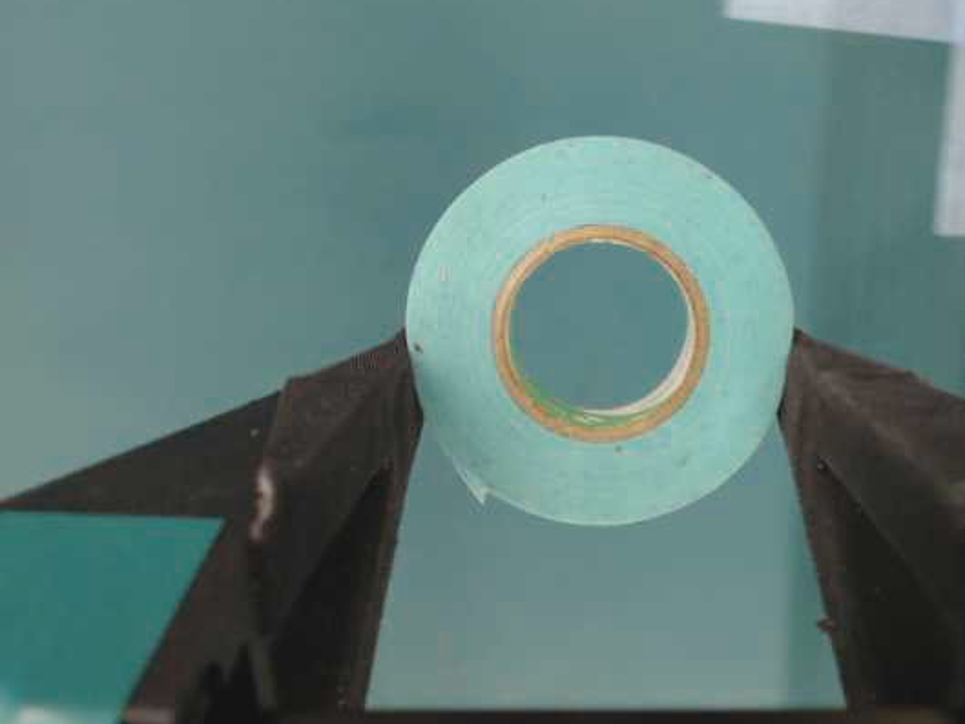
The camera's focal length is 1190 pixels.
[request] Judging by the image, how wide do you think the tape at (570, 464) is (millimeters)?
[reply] About 51 mm across.
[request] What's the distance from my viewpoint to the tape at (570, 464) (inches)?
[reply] Close to 6.3 in.
